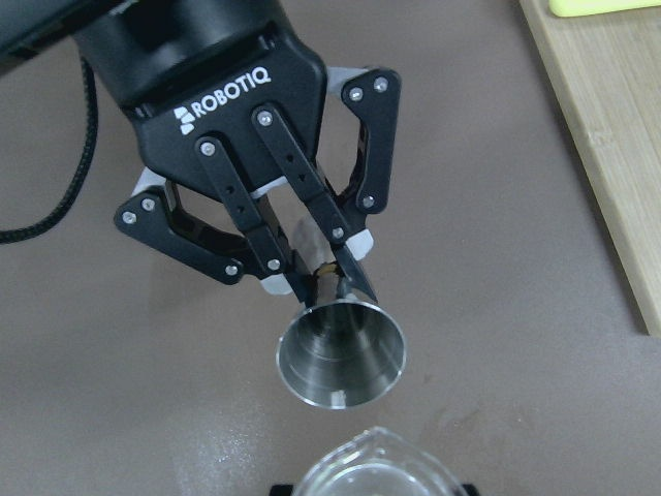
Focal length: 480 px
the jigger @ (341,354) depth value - 19cm
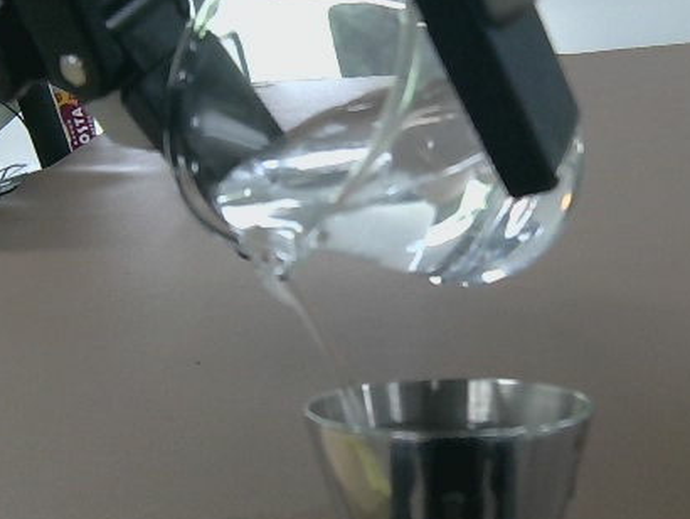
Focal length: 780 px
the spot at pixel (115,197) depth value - 81cm
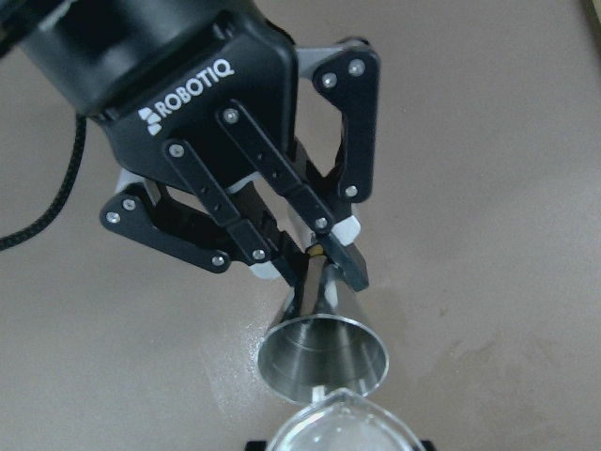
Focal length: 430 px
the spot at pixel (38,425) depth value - 39cm
